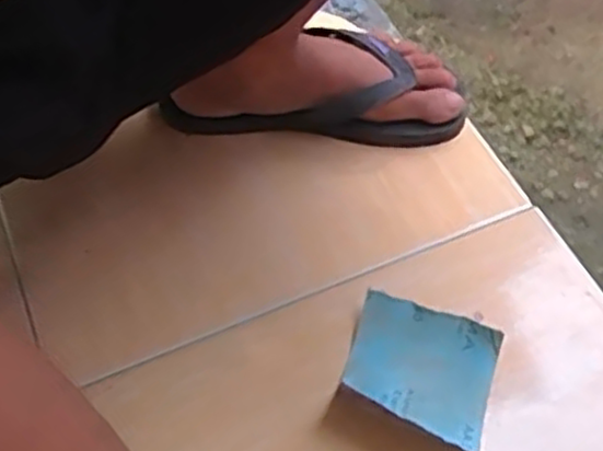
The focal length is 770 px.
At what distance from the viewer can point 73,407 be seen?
36.3 cm

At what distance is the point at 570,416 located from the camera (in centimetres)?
52.8

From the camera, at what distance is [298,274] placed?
598 mm

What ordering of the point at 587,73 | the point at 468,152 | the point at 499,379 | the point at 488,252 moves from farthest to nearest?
1. the point at 587,73
2. the point at 468,152
3. the point at 488,252
4. the point at 499,379

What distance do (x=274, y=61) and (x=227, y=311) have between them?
0.195 meters

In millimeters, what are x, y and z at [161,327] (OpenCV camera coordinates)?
(-104, 76, 570)

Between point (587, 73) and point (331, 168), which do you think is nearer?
point (331, 168)

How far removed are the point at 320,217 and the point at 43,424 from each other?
0.322 meters

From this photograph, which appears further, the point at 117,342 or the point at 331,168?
the point at 331,168

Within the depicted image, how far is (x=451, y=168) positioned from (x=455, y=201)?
0.124ft

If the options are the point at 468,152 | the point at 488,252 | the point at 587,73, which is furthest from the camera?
the point at 587,73

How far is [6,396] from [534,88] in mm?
1179

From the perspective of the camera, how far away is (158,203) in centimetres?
63.2

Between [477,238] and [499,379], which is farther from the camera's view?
[477,238]

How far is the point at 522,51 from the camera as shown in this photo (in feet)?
4.572

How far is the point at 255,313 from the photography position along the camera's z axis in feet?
1.909

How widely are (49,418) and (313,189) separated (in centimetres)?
33.6

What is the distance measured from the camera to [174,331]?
1.866ft

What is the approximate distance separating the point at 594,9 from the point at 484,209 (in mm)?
971

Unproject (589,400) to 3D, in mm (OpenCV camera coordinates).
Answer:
(201, 122, 536)

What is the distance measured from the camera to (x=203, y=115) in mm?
652

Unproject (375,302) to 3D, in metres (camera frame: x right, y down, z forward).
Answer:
(0.054, 0.056, 0.561)

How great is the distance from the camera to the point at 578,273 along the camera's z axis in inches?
23.27
